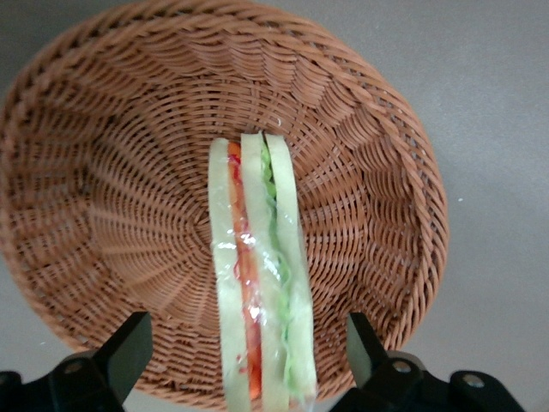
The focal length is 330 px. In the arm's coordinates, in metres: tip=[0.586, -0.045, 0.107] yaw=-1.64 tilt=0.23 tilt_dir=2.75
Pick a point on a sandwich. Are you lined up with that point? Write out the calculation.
Sandwich: at (258, 249)
Going straight down, the gripper lands at: (252, 317)
Error right in the image ≈ 0.001 m
Error up in the image ≈ 0.025 m
Image right, in the arm's axes = (cos(yaw), sin(yaw)) = (cos(-1.64), sin(-1.64)) = (-0.069, -0.998)
Image up, in the arm's axes = (-sin(yaw), cos(yaw)) = (0.998, -0.069)
Move = error right × image right + error up × image up = 0.001 × (-0.069, -0.998) + 0.025 × (0.998, -0.069) = (0.025, -0.003) m
Target = tip + move = (0.586, -0.045) + (0.025, -0.003) = (0.611, -0.048) m
Length of the move = √(0.025² + (-0.003)²) = 0.025 m
Lined up (within 0.02 m)? 0.025 ≥ 0.02, so no
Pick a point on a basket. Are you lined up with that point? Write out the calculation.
Basket: at (111, 119)
Going straight down, the gripper lands at: (252, 317)
Error right in the image ≈ -0.108 m
Error up in the image ≈ 0.083 m
Image right, in the arm's axes = (cos(yaw), sin(yaw)) = (cos(-1.64), sin(-1.64)) = (-0.069, -0.998)
Image up, in the arm's axes = (-sin(yaw), cos(yaw)) = (0.998, -0.069)
Move = error right × image right + error up × image up = -0.108 × (-0.069, -0.998) + 0.083 × (0.998, -0.069) = (0.090, 0.102) m
Target = tip + move = (0.586, -0.045) + (0.090, 0.102) = (0.676, 0.057) m
Length of the move = √(0.090² + 0.102²) = 0.136 m
Lined up (within 0.02 m)? 0.136 ≥ 0.02, so no
